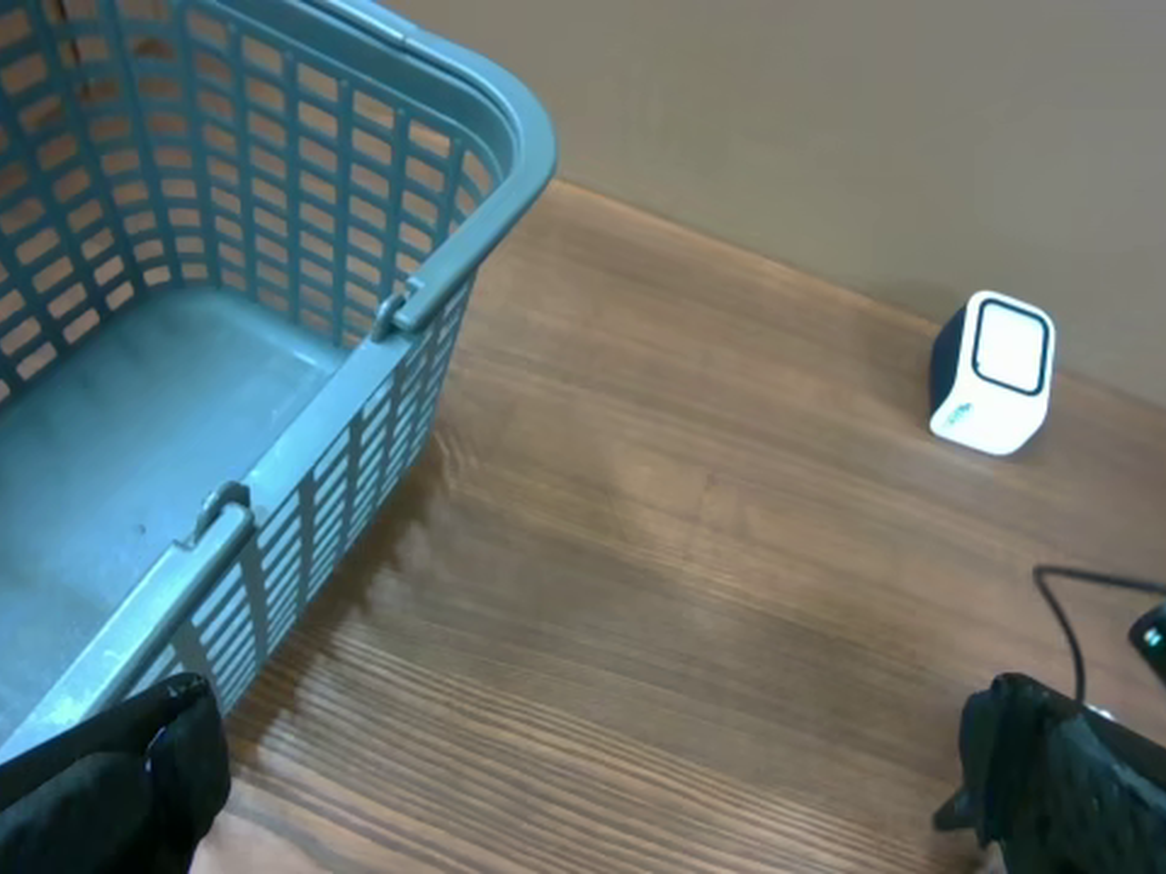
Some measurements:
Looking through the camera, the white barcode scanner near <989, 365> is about 69.6 cm away.
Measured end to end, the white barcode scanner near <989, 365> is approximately 14.4 cm.
